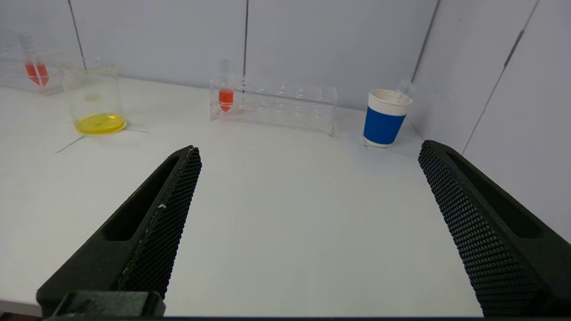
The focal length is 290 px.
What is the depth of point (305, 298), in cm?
26.0
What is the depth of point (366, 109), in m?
0.726
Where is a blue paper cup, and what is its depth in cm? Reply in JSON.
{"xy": [387, 109], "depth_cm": 49.6}
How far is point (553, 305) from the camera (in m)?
0.063
